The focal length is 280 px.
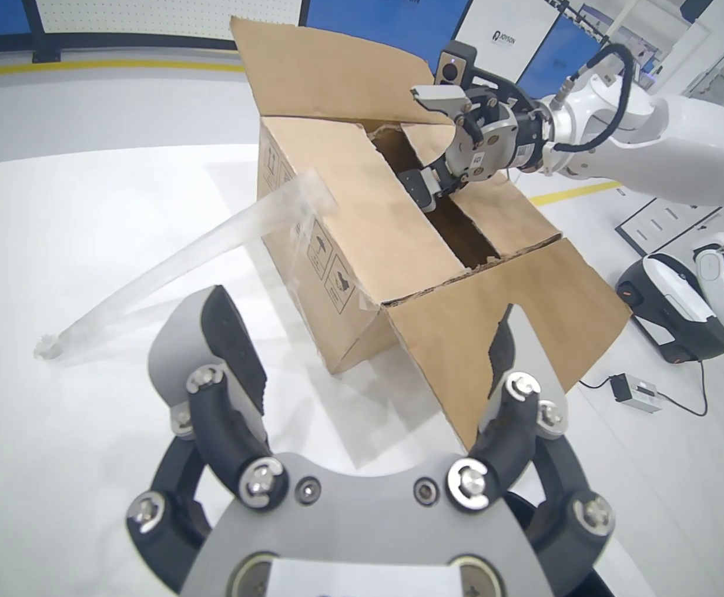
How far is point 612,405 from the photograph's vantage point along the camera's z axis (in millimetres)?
1253

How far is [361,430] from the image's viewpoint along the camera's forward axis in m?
0.31

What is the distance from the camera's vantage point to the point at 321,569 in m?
0.05

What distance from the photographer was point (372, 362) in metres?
0.35

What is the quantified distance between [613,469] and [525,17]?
3766 millimetres

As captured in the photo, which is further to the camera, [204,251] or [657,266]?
[657,266]

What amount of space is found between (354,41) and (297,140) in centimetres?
20.3

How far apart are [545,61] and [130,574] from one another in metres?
4.79

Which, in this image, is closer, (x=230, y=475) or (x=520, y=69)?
(x=230, y=475)

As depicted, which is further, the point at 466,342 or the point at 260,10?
the point at 260,10

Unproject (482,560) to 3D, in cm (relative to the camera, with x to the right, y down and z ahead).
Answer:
(2.3, 5.1, 5.1)

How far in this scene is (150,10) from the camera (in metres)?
1.41

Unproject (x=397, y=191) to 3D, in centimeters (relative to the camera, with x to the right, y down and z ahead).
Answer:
(3.5, -10.6, 27.5)

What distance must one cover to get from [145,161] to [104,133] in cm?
128.5

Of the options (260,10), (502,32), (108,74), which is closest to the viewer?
(108,74)

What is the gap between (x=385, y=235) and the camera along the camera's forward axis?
240 millimetres

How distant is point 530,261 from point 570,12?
14.107 feet

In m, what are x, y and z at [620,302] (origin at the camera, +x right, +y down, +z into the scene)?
(0.301, 0.006, 0.307)

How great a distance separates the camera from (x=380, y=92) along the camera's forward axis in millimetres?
344

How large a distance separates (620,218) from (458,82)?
346.2 cm

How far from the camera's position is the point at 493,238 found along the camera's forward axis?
1.006ft

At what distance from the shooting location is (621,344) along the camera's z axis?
151.4 cm

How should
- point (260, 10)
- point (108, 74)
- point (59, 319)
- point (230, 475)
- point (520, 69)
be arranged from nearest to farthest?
point (230, 475), point (59, 319), point (108, 74), point (260, 10), point (520, 69)
